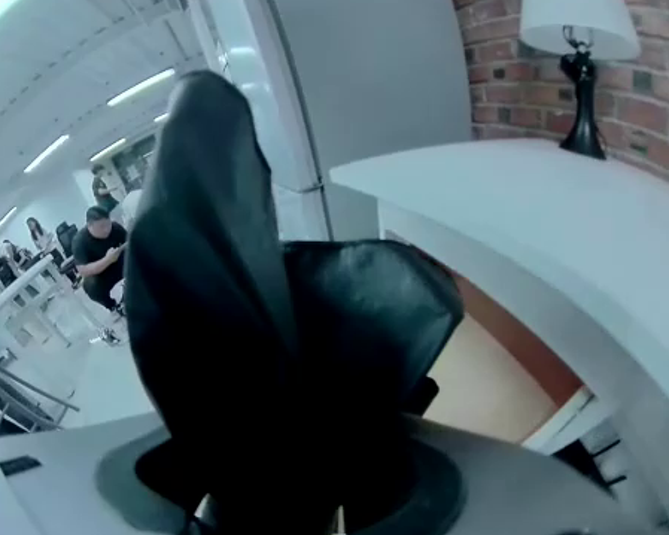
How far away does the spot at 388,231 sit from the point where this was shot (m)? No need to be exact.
0.33 m.
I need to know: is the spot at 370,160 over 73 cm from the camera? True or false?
False.
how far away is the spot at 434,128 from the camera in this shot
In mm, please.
529 mm.
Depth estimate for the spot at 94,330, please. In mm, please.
1229 mm.
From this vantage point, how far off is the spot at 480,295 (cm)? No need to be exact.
30 cm.
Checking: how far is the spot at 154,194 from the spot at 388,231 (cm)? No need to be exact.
31 cm.
